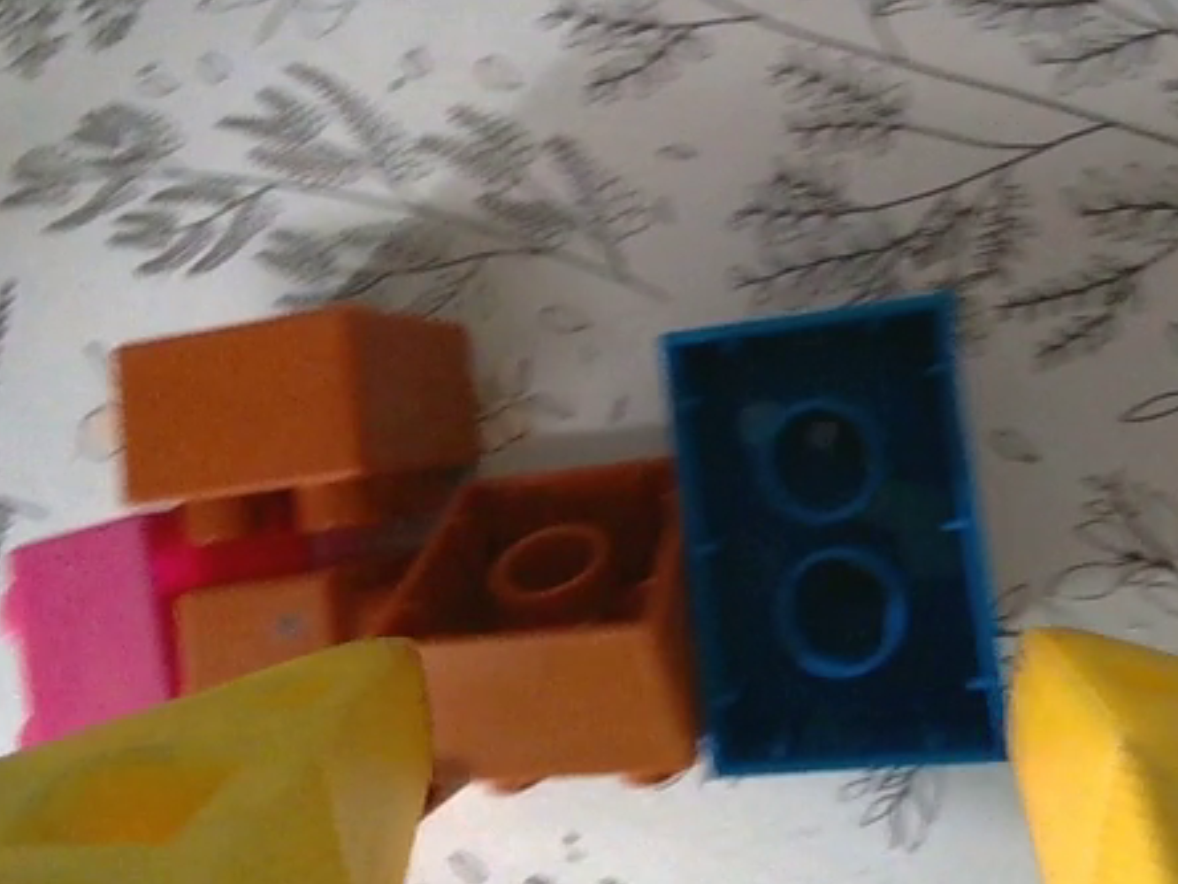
Is the blue lego @ [839, 566] less than 4.3cm wide from edge to edge? Yes or no?
Yes.
quick one: does the small orange-brown plastic brick @ [545, 588] move right or left to get to the blue lego @ [839, 566]?
Right.
